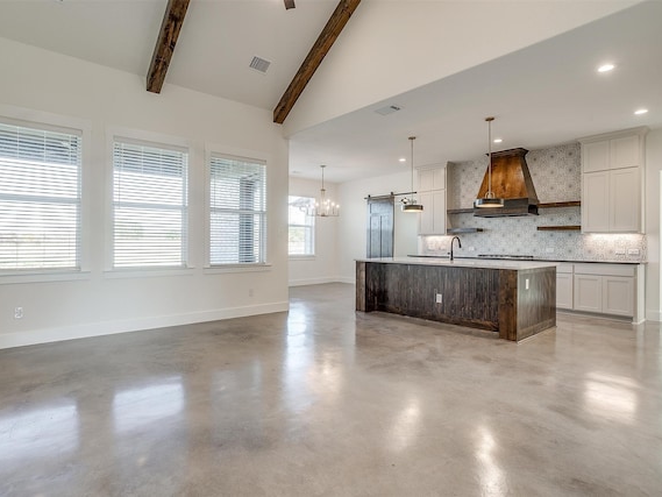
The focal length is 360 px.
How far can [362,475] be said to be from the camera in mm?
1915

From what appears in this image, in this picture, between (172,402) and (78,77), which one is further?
(78,77)

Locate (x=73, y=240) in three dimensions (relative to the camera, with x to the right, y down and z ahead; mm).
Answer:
(-3229, -104, 4385)

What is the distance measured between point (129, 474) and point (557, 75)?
16.7 feet

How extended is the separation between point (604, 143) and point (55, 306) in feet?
28.0

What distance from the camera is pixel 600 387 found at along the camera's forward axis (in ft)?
10.5

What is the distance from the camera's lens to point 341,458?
2.06m

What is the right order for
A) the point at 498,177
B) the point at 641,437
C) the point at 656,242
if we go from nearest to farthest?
the point at 641,437 < the point at 656,242 < the point at 498,177

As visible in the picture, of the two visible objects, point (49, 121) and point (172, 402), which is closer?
point (172, 402)

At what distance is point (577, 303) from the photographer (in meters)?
6.38

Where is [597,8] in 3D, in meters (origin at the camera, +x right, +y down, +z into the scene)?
(2.09, -1.89, 2.95)

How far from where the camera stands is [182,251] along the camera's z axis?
209 inches

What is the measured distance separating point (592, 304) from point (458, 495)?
579cm

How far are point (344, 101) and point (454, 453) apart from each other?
4.35 metres

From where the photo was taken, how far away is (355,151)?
7.45 m

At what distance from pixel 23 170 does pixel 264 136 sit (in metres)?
3.36

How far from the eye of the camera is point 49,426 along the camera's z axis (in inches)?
91.7

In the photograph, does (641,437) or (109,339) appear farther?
(109,339)

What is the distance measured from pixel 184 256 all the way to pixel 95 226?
122cm

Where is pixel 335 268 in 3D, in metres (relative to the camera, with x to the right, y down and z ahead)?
(0.13, 0.62, 11.43)

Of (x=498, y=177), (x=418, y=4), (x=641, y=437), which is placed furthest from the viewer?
(x=498, y=177)

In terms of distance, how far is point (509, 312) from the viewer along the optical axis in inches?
184

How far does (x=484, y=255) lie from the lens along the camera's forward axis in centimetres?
805
